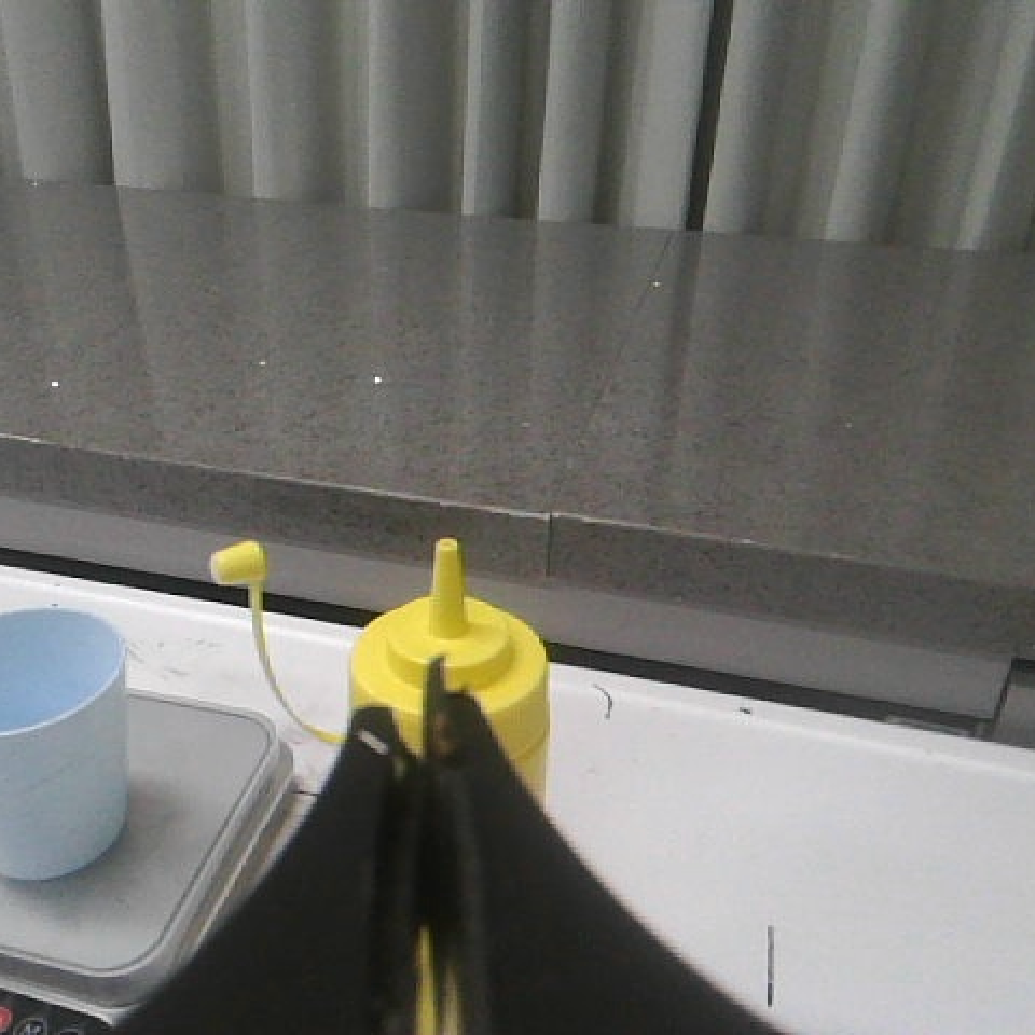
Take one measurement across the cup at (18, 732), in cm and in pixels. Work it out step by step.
Physical size ≈ 9.9 cm
Edges: (15, 614), (23, 879)
Size in the image = sqrt((23 - 15)^2 + (879 - 614)^2) = 265 px
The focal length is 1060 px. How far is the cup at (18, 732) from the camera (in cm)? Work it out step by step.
Distance from the camera = focal length * physical size / size in the image = 1060 * 9.9 / 265 = 39.6 cm
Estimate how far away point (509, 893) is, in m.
0.08
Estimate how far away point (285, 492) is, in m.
0.59
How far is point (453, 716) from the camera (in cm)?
10.8
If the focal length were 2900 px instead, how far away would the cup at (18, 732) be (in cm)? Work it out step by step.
Distance from the camera = focal length * physical size / size in the image = 2900 * 9.9 / 265 = 108.3 cm
